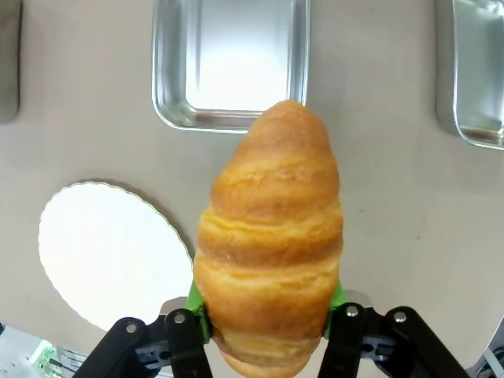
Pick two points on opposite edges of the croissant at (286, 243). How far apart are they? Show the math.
Actual size ~ 5.5 cm
Edges: (198, 229), (341, 252)
Size in pixels = sqrt((341 - 198)**2 + (252 - 229)**2) = 145 px
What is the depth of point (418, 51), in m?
0.265
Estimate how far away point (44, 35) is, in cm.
28.8
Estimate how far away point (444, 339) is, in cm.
36.6
